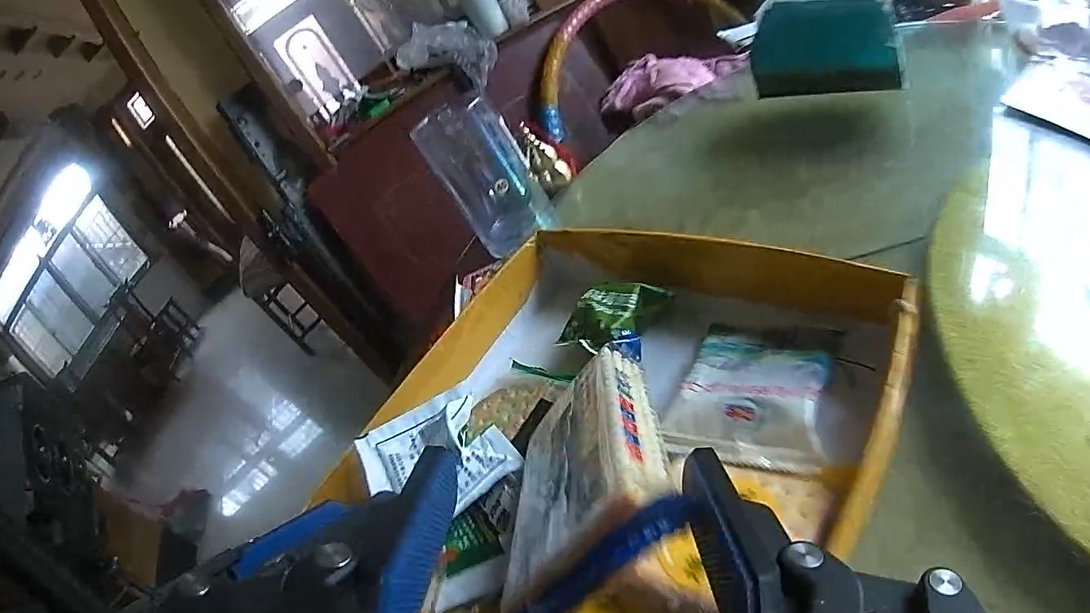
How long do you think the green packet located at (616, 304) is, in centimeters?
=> Around 6.1 centimeters, longest side.
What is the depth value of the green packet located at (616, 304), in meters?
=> The camera is 0.261 meters from the green packet located at (616, 304).
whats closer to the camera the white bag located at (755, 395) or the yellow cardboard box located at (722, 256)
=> The white bag is closer to the camera.
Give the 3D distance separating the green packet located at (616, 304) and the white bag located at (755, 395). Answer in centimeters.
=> About 9.4 centimeters, straight-line.
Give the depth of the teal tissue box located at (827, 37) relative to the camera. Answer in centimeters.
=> The camera is 33.0 centimeters from the teal tissue box located at (827, 37).
